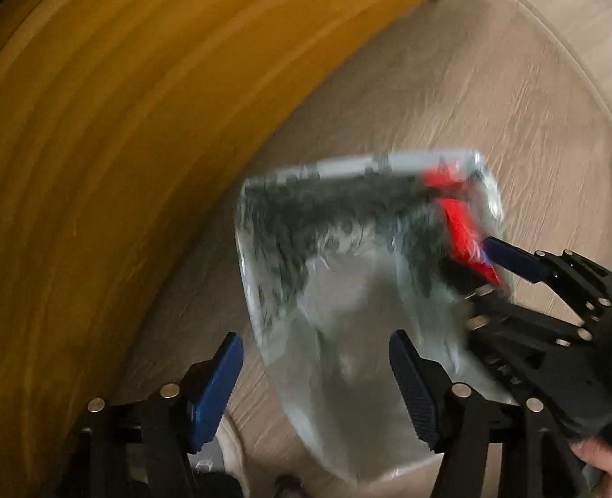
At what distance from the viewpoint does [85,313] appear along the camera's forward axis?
0.579 ft

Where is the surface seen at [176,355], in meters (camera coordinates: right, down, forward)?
(-0.181, 0.143, 0.327)

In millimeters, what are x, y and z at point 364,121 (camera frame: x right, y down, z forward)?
(85, -190, 369)

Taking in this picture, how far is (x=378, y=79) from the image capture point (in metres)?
0.374

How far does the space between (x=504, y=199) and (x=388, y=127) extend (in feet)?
0.792

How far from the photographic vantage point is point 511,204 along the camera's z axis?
1.259 ft

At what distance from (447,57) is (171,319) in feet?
2.183

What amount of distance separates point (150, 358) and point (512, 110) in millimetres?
797

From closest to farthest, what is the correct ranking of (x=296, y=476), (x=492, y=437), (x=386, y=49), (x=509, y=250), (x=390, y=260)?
(x=492, y=437)
(x=509, y=250)
(x=390, y=260)
(x=296, y=476)
(x=386, y=49)

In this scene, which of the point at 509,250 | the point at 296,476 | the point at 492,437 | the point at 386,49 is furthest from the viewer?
the point at 386,49

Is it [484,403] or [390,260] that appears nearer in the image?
[484,403]

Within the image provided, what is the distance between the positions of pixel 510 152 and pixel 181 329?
63.2cm

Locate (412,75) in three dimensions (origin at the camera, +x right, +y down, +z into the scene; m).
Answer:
(0.180, -0.304, 0.380)

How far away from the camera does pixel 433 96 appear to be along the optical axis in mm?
382

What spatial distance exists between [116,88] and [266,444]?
0.442 meters

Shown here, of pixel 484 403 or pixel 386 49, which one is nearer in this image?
pixel 484 403

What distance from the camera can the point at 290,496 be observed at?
0.986 ft

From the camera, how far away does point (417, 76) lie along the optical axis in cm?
38.1

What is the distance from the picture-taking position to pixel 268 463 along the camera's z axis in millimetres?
327

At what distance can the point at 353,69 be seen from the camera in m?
0.371

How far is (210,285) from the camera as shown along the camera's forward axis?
1.105 feet

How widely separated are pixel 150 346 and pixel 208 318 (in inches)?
4.03

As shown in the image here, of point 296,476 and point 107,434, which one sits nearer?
point 107,434
